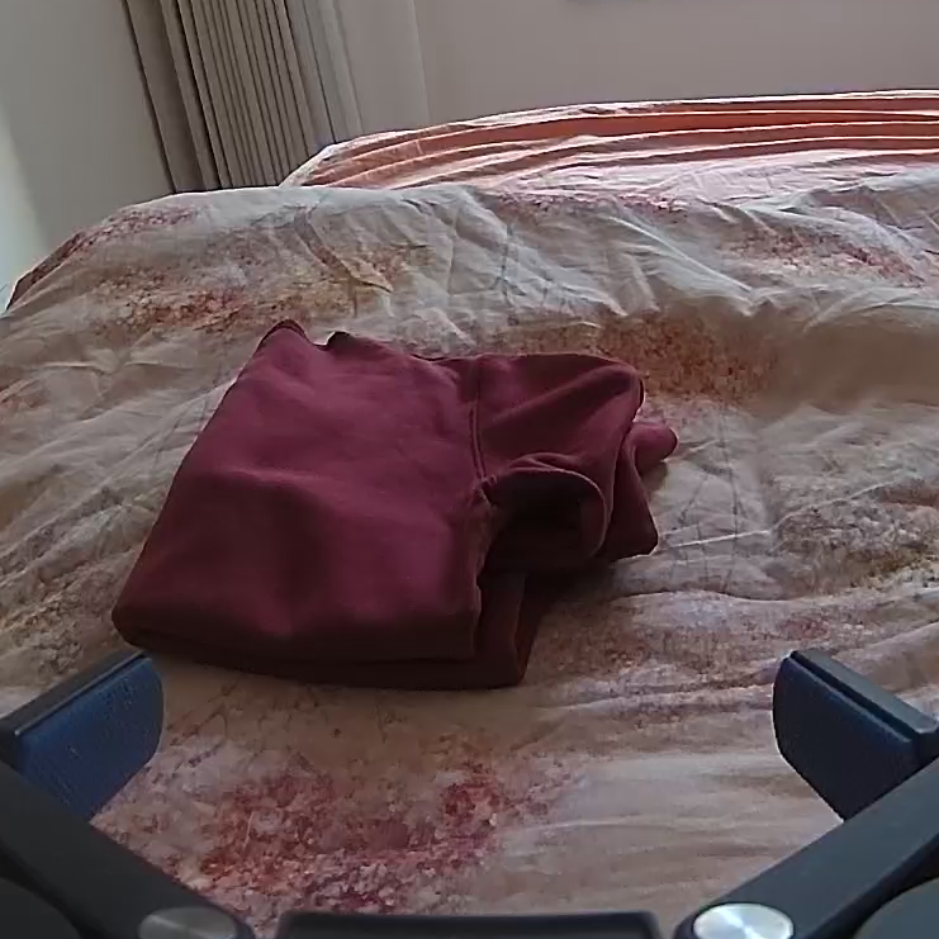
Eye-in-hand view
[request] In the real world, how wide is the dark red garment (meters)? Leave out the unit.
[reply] 0.256
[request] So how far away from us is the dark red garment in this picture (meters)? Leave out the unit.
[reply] 0.485
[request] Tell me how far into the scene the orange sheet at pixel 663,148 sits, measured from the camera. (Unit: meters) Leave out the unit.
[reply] 1.437
